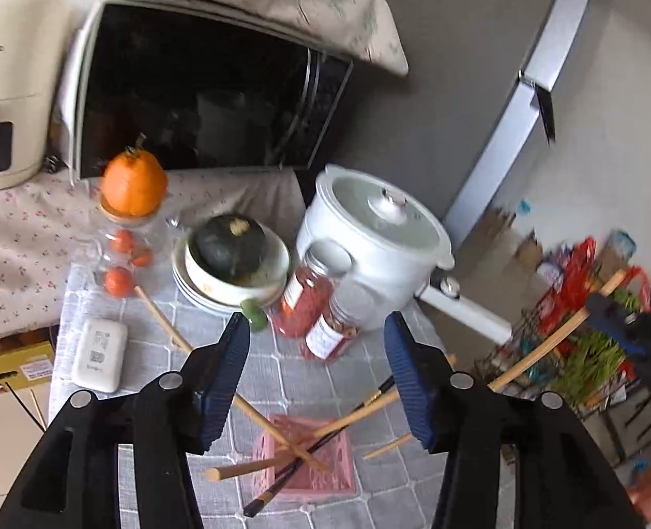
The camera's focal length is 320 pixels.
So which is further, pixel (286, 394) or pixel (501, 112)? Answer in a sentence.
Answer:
Pixel (501, 112) is farther.
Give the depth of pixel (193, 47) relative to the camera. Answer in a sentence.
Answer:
I'd estimate 12.4 inches.
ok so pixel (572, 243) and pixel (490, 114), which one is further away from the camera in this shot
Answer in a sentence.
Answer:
Pixel (572, 243) is further away.
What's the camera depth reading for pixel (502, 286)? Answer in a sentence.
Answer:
Its depth is about 74.3 inches.
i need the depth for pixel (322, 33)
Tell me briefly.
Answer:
Roughly 15.7 inches from the viewpoint.
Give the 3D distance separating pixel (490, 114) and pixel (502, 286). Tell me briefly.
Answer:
Straight line: 65.6 inches.
